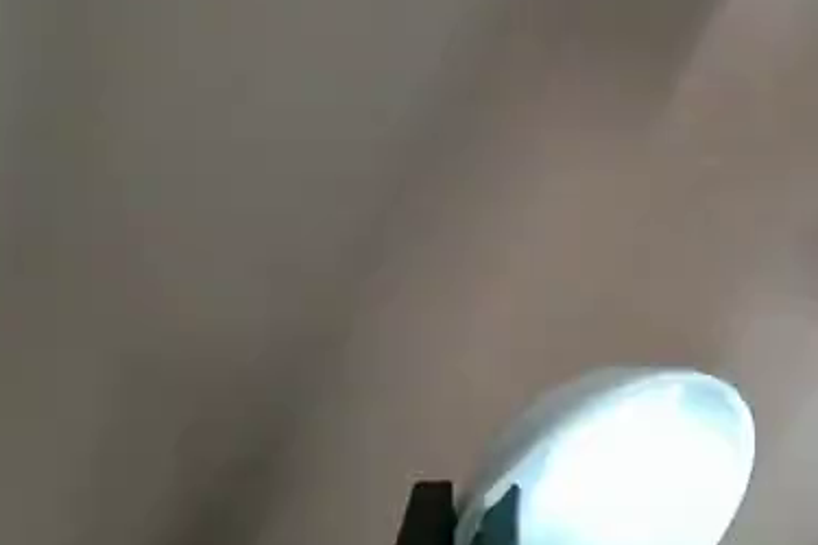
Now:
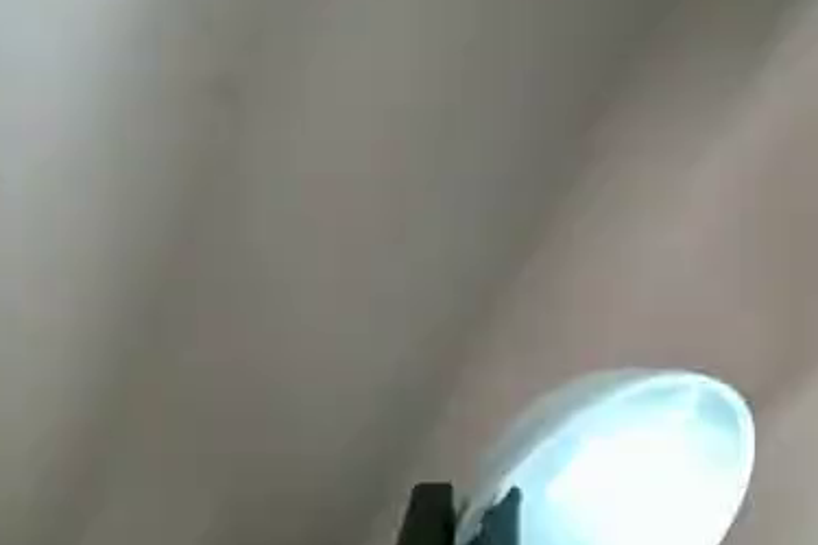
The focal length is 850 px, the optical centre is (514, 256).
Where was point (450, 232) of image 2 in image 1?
[348, 64]
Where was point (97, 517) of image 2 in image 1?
out of view
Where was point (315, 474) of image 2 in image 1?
[225, 367]
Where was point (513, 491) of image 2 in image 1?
on the gripper
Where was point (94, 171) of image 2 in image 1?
out of view
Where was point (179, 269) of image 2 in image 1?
[25, 124]
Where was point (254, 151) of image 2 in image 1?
out of view
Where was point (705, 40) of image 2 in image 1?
out of view
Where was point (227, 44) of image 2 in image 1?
out of view
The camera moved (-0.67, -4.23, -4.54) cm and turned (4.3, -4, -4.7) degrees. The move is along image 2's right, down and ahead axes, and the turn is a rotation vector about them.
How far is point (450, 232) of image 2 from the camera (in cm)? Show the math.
In image 1: (348, 64)
Lens distortion: small
Without the rotation = (348, 64) rotated by (-4.3, 4, 4.7) degrees = (424, 121)
Disparity in y = 121 - 232 = -111 px
Pixels from centre = 121 - 256 = -135 px
Depth = (focal length * move down - pixels from centre * move ahead) / disparity = (850 * (-4.23) - (-135) * (-4.54)) / (-111) = (-3595.5 - 612.9) / (-111) = -4208.4 / (-111) = 37.9 cm
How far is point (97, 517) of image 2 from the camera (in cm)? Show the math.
In image 1: out of view, so can't triangulate
Estimated depth ~ 41.6 cm
